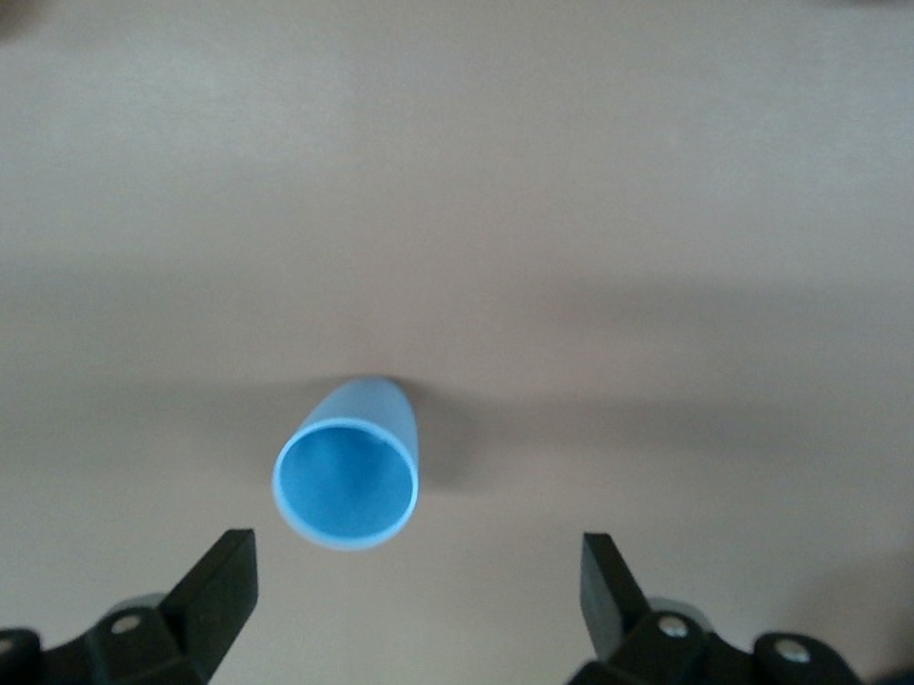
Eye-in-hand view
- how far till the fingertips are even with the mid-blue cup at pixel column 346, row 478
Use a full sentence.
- Along the tool axis, the mid-blue cup at pixel column 346, row 478 sits beyond the tool tip by 19.9 cm.
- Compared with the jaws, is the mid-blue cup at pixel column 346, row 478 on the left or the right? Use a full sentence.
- Relative to the end effector, the mid-blue cup at pixel column 346, row 478 falls on the left.
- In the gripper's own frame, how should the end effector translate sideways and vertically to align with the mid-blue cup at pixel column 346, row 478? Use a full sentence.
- Move the gripper 6.3 cm to the left and 5.3 cm down.
